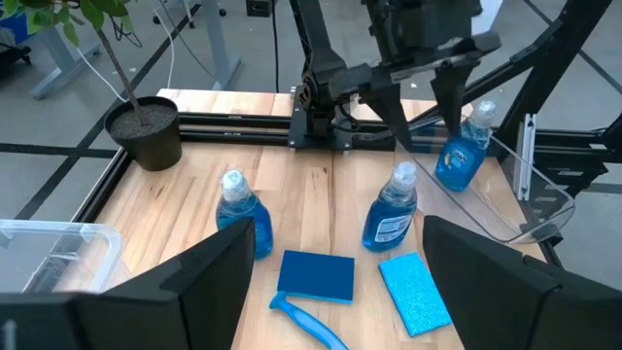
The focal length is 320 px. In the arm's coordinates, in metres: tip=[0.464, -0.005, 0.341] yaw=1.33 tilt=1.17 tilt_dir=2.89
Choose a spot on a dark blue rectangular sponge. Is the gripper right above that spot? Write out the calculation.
Dark blue rectangular sponge: pixel (316, 277)
Spot straight below the gripper: below the picture
Gap right in the picture ~ -0.001 m
Gap up in the picture ~ 0.160 m
Picture right, in the arm's axes = (cos(yaw), sin(yaw)) = (cos(1.33), sin(1.33)) = (0.238, 0.971)
Picture up, in the arm's axes = (-sin(yaw), cos(yaw)) = (-0.971, 0.238)
Move = gap right * picture right + gap up * picture up = -0.001 * (0.238, 0.971) + 0.160 * (-0.971, 0.238) = (-0.156, 0.037) m
Goal = tip + move = (0.464, -0.005) + (-0.156, 0.037) = (0.308, 0.032) m
Distance to move = sqrt((-0.156)**2 + 0.037**2) = 0.160 m
Lined up (within 0.02 m)? 0.160 >= 0.02, so no
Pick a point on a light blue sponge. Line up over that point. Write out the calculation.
Light blue sponge: pixel (406, 276)
Spot straight below the gripper: below the picture
Gap right in the picture ~ 0.127 m
Gap up in the picture ~ 0.162 m
Picture right, in the arm's axes = (cos(yaw), sin(yaw)) = (cos(1.33), sin(1.33)) = (0.238, 0.971)
Picture up, in the arm's axes = (-sin(yaw), cos(yaw)) = (-0.971, 0.238)
Move = gap right * picture right + gap up * picture up = 0.127 * (0.238, 0.971) + 0.162 * (-0.971, 0.238) = (-0.127, 0.162) m
Goal = tip + move = (0.464, -0.005) + (-0.127, 0.162) = (0.337, 0.157) m
Distance to move = sqrt((-0.127)**2 + 0.162**2) = 0.206 m
Lined up before the move (within 0.02 m)? 0.206 >= 0.02, so no
